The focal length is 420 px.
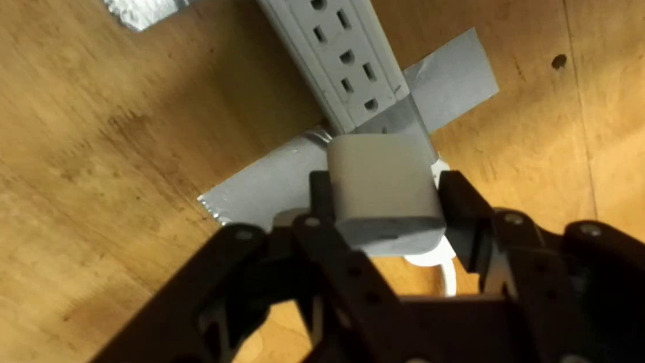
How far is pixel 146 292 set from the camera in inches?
11.47

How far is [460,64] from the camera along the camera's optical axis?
0.835 feet

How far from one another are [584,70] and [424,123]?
0.365ft

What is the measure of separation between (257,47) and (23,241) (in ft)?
0.594

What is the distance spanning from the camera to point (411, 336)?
0.073 m

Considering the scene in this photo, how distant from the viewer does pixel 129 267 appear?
27.8 centimetres

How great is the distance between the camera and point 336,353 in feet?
0.264

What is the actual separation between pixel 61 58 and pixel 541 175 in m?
0.314

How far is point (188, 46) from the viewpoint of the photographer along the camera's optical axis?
0.709ft

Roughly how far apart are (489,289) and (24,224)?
0.255 metres

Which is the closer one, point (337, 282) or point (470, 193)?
point (337, 282)

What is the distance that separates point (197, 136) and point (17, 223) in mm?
116

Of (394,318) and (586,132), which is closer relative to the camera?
(394,318)

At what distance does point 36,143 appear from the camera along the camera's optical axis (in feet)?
0.737

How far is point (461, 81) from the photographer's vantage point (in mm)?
260

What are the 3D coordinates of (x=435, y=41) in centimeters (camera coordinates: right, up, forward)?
(6.5, 8.0, 24.4)

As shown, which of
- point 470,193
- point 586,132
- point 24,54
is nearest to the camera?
point 470,193

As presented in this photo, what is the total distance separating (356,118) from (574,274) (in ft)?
0.443

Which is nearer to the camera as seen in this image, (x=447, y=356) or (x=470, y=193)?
(x=447, y=356)

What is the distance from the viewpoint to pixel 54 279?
0.270 m

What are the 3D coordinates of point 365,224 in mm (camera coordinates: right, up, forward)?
(16, -16, 158)

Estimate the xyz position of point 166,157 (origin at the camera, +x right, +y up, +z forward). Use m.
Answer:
(-0.090, 0.014, 0.244)

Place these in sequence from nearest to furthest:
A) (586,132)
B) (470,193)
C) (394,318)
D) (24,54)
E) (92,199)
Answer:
(394,318), (470,193), (24,54), (92,199), (586,132)
